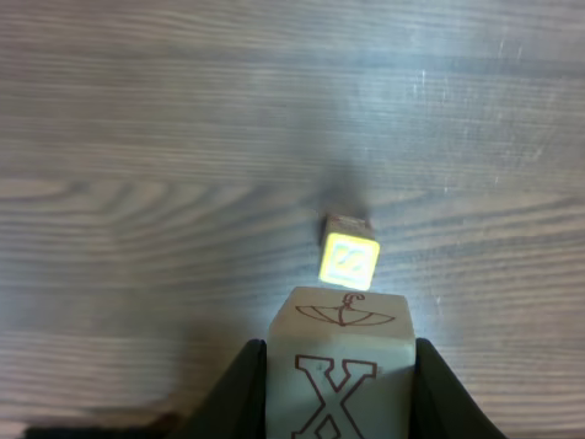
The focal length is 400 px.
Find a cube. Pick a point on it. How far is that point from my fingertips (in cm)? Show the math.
Where the fingertips would meet: at (323, 363), depth ≈ 9.5 cm
Cube: at (341, 351), depth ≈ 8.0 cm
Ahead = object depth - fingertip depth = 8.0 - 9.5 = -1.5 cm
Right of the fingertips ≈ 0.4 cm
Down from the fingertips ≈ -0.8 cm
Total distance = sqrt(ahead^2 + right^2 + down^2) = sqrt((-1.5)^2 + 0.4^2 + (-0.8)^2) = 1.7 cm
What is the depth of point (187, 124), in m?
0.271
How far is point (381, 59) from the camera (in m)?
0.263
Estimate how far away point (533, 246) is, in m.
0.293
